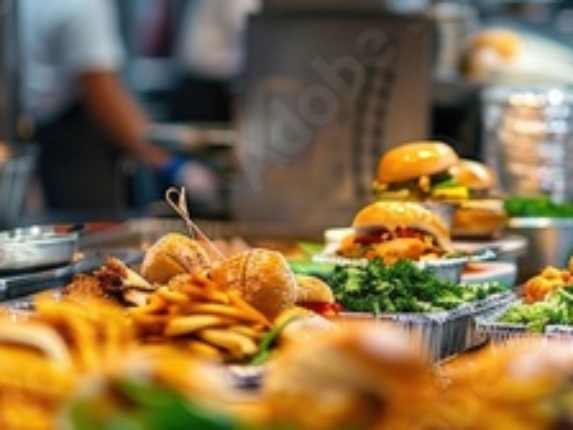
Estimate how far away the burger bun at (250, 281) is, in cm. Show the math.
Edge pixels: (226, 257), (293, 305)
True size ≈ 13.2 cm
Size in pixels = √((293 - 226)² + (305 - 257)²) = 82 px
Focal length ≈ 1980 px
Distance = focal length · true size / size in pixels = 1980 · 13.2 / 82 = 318.7 cm
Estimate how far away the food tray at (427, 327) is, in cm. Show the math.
Edge pixels: (341, 315), (511, 292)
True size ≈ 29.2 cm
Size in pixels = √((511 - 341)² + (315 - 292)²) = 172 px
Distance = focal length · true size / size in pixels = 1980 · 29.2 / 172 = 336.1 cm
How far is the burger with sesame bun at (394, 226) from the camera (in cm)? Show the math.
Edge pixels: (341, 242), (451, 242)
True size ≈ 22.5 cm
Size in pixels = 451 - 341 = 110 px
Distance = focal length · true size / size in pixels = 1980 · 22.5 / 110 = 405.0 cm
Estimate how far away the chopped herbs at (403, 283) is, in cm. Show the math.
Edge pixels: (331, 289), (497, 285)
True size ≈ 29.6 cm
Size in pixels = √((497 - 331)² + (289 - 285)²) = 166 px
Distance = focal length · true size / size in pixels = 1980 · 29.6 / 166 = 353.1 cm
